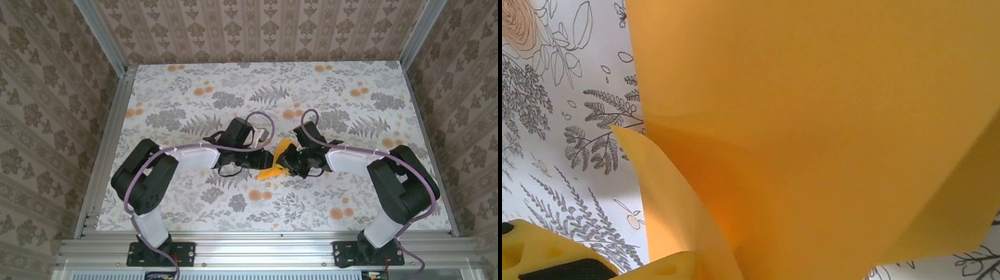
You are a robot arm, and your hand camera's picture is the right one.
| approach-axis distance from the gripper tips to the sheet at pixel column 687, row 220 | 1.4 centimetres |
